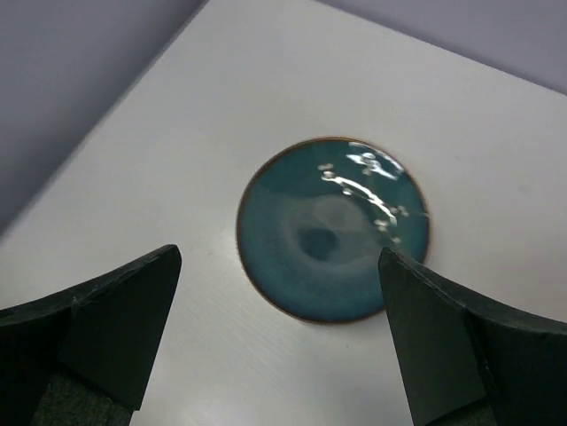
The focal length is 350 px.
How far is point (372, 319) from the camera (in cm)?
39.5
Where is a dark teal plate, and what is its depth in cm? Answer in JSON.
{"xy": [331, 200], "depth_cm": 41.6}
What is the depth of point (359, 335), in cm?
39.2
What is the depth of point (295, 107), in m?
0.505
